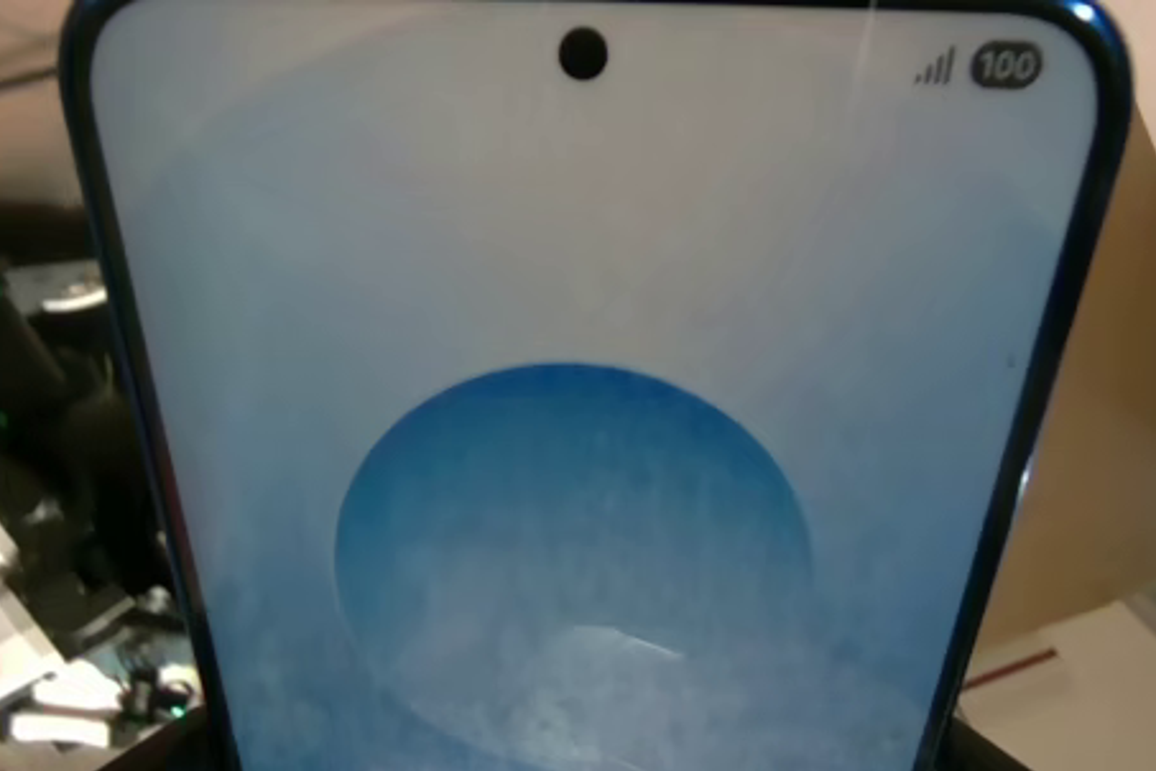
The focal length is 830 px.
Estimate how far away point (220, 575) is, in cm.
7.6
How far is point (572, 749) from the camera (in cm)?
8.4
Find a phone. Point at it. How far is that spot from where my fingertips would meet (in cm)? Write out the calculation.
Where the fingertips would meet: at (572, 754), depth ≈ 9.5 cm
Phone: at (593, 276), depth ≈ 6.4 cm
Ahead = object depth − fingertip depth = 6.4 − 9.5 = -3.1 cm
Right of the fingertips ≈ 0.2 cm
Down from the fingertips ≈ -4.8 cm
Distance = √(ahead² + right² + down²) = √((-3.1)² + 0.2² + (-4.8)²) = 5.7 cm
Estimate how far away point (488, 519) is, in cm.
7.3
